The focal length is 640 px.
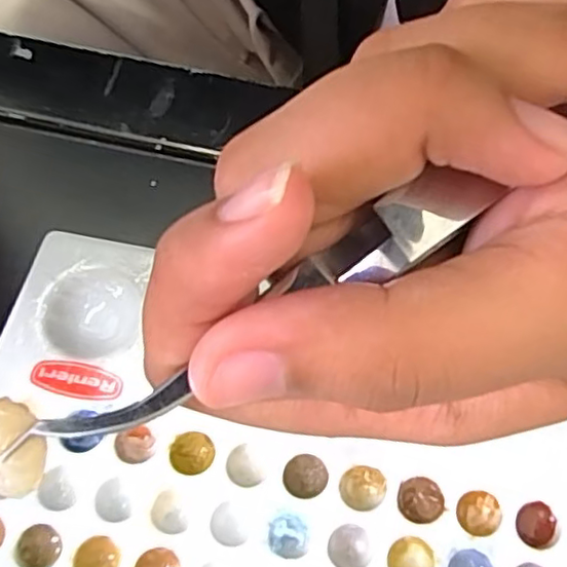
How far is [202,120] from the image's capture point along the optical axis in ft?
0.67

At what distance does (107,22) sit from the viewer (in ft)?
1.25

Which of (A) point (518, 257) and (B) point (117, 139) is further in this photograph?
(B) point (117, 139)

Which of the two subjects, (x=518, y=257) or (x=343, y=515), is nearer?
(x=518, y=257)

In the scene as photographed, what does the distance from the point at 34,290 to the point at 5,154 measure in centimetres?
13.0

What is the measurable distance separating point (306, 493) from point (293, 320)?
0.265ft

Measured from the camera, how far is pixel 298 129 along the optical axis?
8.5cm

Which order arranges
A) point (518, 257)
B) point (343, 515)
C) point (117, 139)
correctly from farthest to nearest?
point (117, 139) > point (343, 515) > point (518, 257)

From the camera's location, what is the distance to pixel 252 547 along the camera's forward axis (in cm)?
14.3

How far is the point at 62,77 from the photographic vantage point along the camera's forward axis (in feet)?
0.71

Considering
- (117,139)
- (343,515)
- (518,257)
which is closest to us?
(518,257)

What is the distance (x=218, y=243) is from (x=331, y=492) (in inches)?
3.46

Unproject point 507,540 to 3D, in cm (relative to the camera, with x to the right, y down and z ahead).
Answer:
(5.1, 5.8, 13.6)

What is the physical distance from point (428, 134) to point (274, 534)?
10.2 cm

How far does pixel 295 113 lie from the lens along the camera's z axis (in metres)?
0.09

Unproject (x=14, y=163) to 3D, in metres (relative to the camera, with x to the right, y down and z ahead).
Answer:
(-0.110, -0.049, 0.286)

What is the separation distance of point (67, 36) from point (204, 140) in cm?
22.4

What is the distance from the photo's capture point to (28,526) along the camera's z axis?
0.494 feet

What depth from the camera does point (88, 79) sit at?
216mm

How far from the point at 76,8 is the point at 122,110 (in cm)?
21.2

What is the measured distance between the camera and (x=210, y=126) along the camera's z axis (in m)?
0.20

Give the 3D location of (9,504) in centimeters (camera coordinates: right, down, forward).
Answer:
(-6.1, 5.1, 15.2)
